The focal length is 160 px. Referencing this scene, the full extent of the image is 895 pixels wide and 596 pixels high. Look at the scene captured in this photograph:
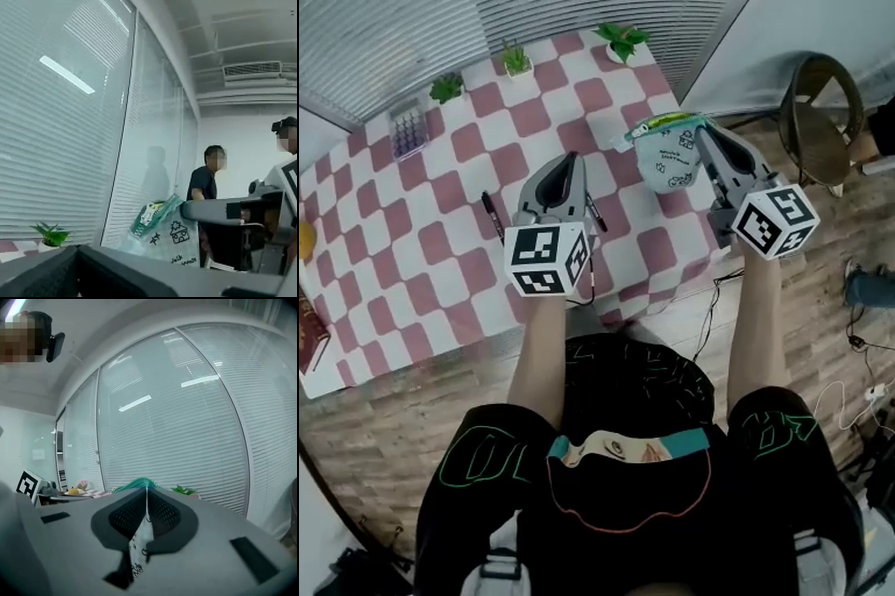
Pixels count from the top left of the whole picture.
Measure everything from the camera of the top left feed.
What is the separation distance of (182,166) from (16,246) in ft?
6.07

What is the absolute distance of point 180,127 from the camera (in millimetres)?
1889

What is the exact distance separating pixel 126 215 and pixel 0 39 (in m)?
0.99

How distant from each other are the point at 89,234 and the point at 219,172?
2.45 m

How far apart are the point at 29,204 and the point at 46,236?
15.6cm

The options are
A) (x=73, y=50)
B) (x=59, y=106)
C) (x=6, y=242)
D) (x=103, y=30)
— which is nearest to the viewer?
(x=6, y=242)

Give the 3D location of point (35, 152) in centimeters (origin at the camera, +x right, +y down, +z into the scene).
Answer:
(-34.1, 0.7, 42.0)

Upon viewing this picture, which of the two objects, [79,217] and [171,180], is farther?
[171,180]

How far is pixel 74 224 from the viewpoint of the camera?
56.6cm

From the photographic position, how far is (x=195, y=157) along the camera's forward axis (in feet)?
9.04

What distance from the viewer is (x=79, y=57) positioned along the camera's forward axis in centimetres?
60.3

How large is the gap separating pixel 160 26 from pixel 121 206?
5.597 feet

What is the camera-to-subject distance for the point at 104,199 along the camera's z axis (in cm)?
73.1

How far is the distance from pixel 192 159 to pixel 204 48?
1.75 meters

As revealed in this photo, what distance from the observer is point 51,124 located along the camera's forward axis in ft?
1.56

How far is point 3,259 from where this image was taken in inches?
8.20

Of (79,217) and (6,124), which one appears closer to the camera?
(6,124)

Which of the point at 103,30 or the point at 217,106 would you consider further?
the point at 217,106

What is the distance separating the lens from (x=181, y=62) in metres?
2.07

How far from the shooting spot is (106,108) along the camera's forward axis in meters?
0.75

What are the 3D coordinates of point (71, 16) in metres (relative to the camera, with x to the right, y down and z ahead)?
(-0.272, -0.596, 0.563)

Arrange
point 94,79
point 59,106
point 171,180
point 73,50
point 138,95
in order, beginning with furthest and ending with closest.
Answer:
point 171,180 → point 138,95 → point 94,79 → point 73,50 → point 59,106

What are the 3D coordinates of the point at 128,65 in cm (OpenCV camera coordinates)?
(-8.9, -49.7, 94.4)
